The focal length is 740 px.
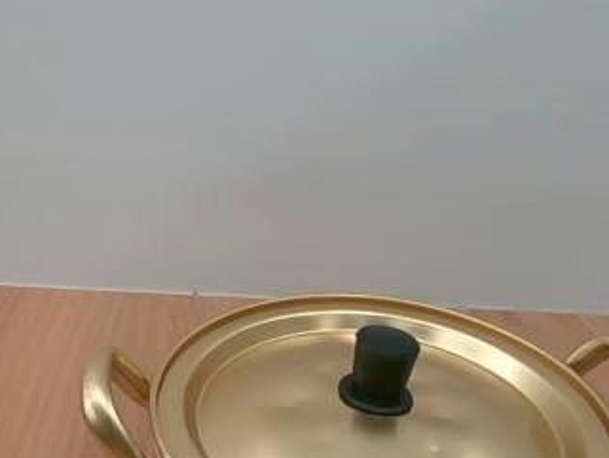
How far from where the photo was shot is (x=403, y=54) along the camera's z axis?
0.452m

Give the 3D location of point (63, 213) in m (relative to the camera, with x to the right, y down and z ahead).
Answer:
(-0.157, -0.010, 0.469)

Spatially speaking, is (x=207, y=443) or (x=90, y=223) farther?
(x=90, y=223)

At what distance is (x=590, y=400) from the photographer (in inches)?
11.22

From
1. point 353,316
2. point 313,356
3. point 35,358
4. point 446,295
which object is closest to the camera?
point 313,356

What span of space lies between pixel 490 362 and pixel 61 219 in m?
0.288

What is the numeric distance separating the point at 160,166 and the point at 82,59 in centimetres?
7.8

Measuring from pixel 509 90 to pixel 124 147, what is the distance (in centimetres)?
23.3

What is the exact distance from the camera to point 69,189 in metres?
0.463

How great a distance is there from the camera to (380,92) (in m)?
0.459

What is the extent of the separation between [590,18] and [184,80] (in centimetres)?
23.3

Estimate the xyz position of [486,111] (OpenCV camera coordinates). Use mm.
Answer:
(107, -69, 470)

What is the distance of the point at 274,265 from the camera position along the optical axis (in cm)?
49.6

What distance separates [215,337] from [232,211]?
0.179 meters

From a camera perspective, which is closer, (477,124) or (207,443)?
(207,443)

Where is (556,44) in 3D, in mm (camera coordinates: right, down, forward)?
(142, -104, 459)

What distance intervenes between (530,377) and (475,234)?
0.208 m

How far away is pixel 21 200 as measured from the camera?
46.3 cm

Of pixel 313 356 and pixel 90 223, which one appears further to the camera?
pixel 90 223

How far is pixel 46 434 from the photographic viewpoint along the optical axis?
0.348 m

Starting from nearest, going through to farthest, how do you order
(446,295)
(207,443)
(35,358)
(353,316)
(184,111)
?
(207,443), (353,316), (35,358), (184,111), (446,295)

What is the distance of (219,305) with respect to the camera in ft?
1.597

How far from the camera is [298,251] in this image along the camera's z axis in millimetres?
494
